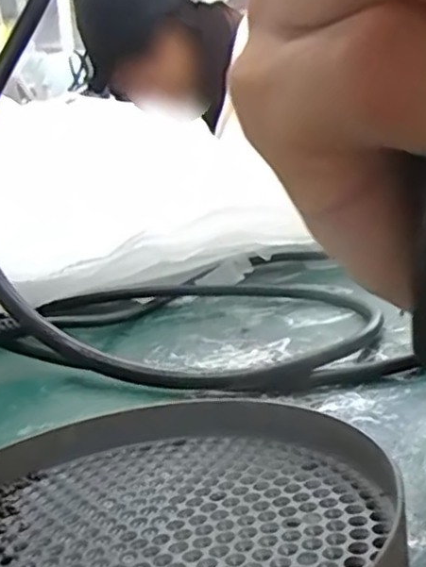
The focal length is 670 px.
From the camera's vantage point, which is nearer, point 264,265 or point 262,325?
point 262,325

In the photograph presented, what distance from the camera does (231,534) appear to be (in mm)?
140

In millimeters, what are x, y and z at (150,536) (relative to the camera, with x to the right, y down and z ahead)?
(-14, 56, 144)

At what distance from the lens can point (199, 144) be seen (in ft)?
3.776

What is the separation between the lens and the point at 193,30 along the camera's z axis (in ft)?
3.494

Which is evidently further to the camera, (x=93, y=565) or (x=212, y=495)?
(x=212, y=495)

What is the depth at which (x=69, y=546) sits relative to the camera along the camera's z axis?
0.146 meters

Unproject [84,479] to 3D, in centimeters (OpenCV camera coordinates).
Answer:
(-3.5, 5.3, 17.9)

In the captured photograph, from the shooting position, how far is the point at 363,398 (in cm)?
22.5

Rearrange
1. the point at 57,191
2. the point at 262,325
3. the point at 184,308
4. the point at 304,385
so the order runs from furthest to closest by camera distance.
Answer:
1. the point at 57,191
2. the point at 184,308
3. the point at 262,325
4. the point at 304,385

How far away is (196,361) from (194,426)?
0.350 feet

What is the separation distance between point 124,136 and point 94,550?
92.6cm

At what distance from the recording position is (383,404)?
0.718 ft

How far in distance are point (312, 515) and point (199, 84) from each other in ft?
3.403

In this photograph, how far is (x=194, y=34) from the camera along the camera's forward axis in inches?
42.06

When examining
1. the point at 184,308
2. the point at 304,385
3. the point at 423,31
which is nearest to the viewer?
the point at 423,31

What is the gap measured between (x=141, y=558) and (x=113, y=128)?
0.915 metres

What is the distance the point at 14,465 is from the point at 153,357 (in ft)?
0.457

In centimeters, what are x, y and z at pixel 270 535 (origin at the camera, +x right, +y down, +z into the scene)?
(1.2, 5.4, 13.7)

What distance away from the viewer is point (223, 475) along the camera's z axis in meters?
0.168

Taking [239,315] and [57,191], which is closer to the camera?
[239,315]

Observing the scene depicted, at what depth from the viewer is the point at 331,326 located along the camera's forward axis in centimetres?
32.5

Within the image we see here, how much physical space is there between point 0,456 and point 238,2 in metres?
0.996
